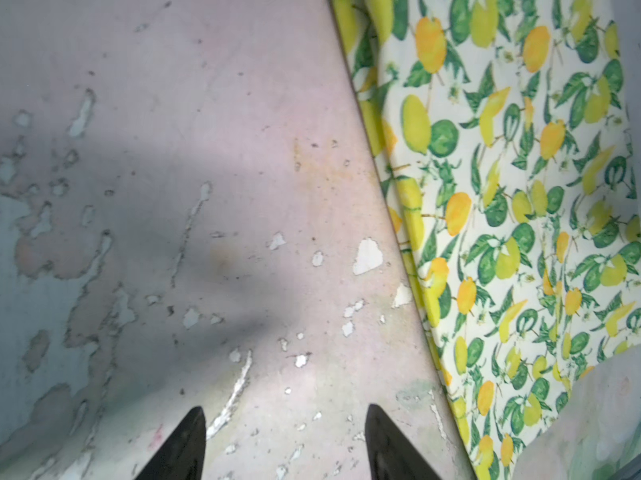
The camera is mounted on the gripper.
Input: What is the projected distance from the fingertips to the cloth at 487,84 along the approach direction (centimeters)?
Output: 10.8 centimeters
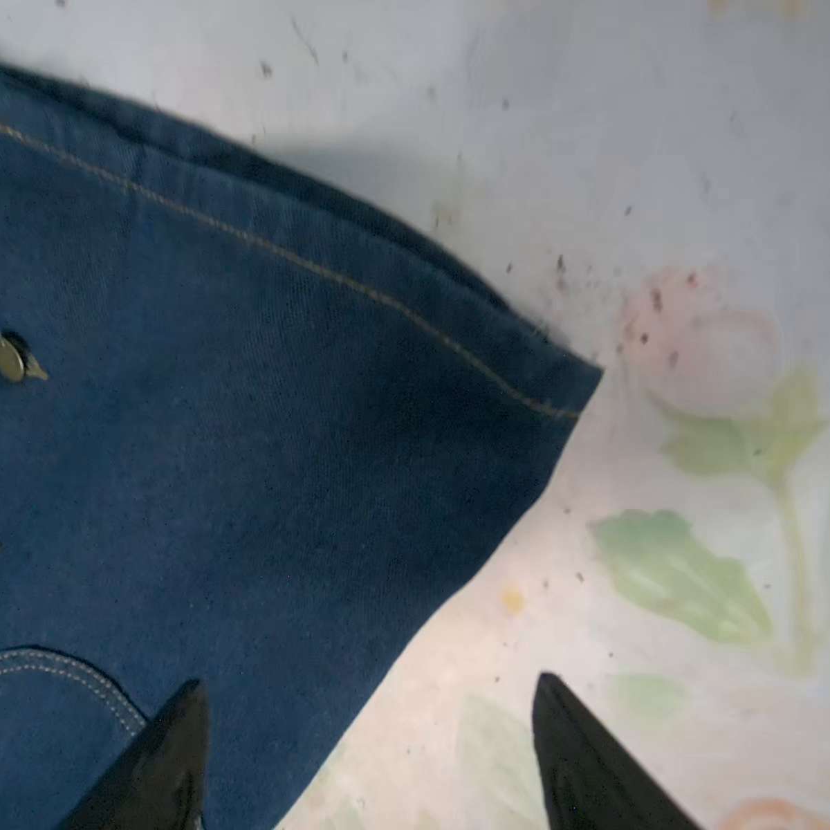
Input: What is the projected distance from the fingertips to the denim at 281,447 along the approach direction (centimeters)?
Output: 7.7 centimeters
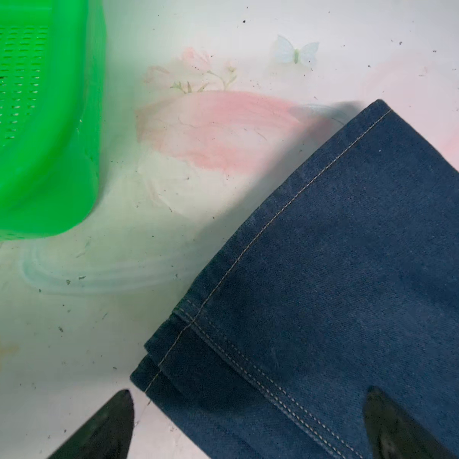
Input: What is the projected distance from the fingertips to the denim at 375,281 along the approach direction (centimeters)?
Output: 7.2 centimeters
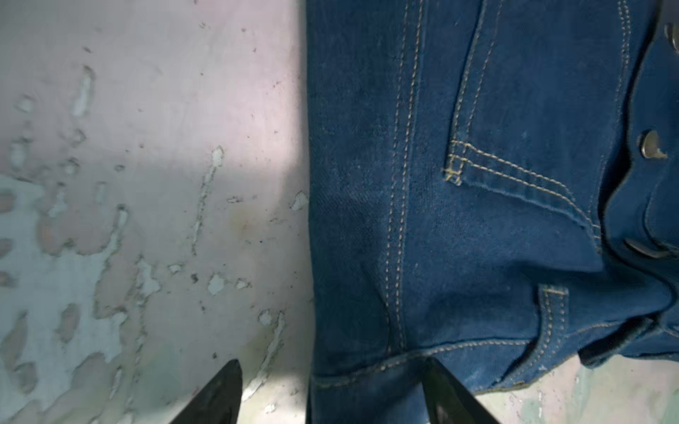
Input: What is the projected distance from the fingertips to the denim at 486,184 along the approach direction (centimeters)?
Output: 3.9 centimeters
